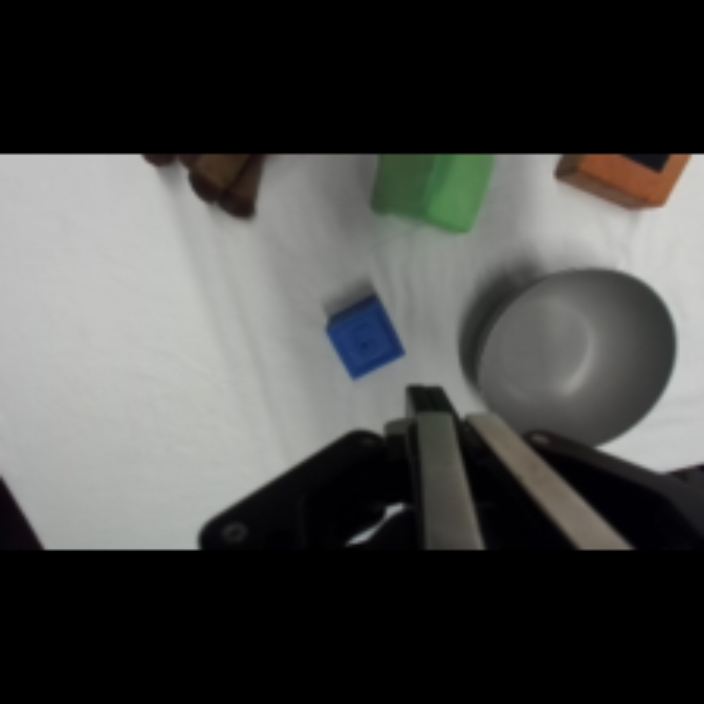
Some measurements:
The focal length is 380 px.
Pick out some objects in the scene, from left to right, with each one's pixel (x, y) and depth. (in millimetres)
- brown wooden object: [240, 199], 339 mm
- blue cube: [363, 334], 348 mm
- green block: [447, 193], 323 mm
- gray bowl: [583, 356], 402 mm
- orange wooden box: [627, 180], 329 mm

